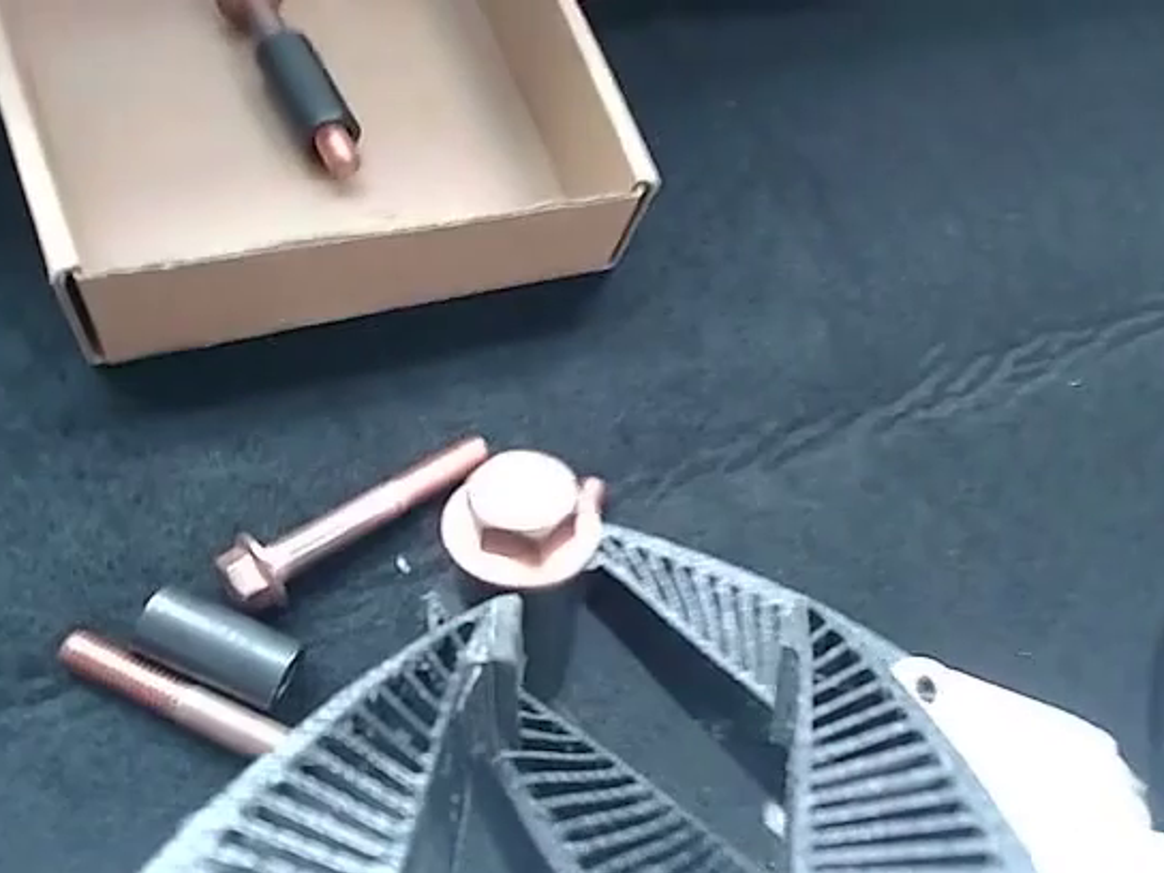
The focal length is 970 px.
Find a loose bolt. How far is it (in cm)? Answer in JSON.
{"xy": [354, 523], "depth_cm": 23.5}
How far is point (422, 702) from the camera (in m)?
0.112
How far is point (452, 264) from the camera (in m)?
0.262
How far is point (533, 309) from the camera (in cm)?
28.9
